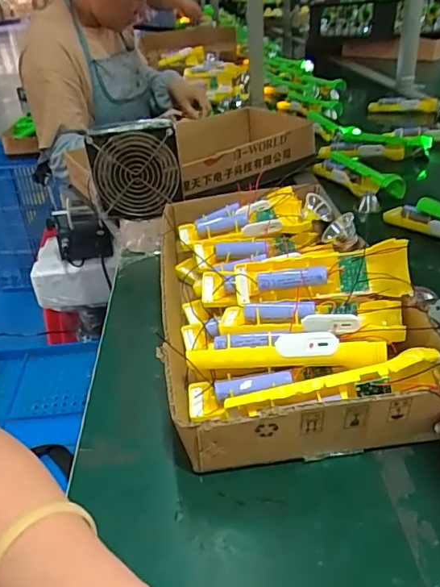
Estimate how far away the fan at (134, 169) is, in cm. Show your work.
Endpoints: (136, 120), (136, 220)
Real size: about 13.8 cm
Apparent size = 220 - 120 = 100 px
Focal length: about 510 px
Distance from the camera = focal length * real size / apparent size = 510 * 13.8 / 100 = 70.4 cm
